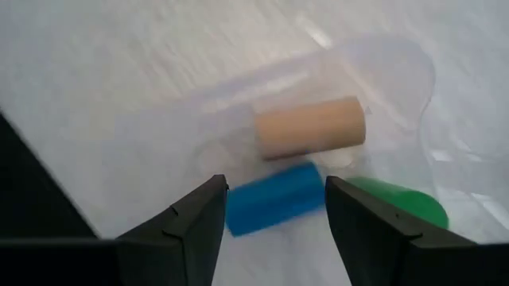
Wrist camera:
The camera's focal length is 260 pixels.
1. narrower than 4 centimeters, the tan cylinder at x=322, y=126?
yes
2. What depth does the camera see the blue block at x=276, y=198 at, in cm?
I'd say 14.3 centimeters.
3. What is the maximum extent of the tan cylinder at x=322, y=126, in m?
0.059 meters, roughly.
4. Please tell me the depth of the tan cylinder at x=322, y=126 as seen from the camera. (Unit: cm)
Its depth is about 14.4 centimeters.
